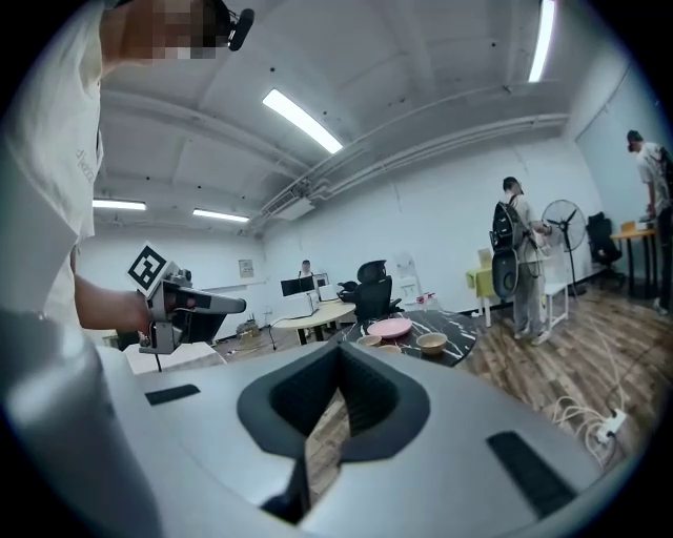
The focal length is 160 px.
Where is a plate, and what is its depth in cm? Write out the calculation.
Pixel: (389, 329)
Opposite edges: (368, 333), (411, 324)
Size in pixels = √((411 - 368)² + (333 - 324)²) = 44 px
Real size ≈ 23.8 cm
Depth = focal length × real size / size in pixels = 160 × 23.8 / 44 = 86.5 cm
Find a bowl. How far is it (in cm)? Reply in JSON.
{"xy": [431, 342], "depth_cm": 54.2}
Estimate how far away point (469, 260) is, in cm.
210.8
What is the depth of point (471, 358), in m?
1.165
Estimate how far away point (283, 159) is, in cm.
249.2
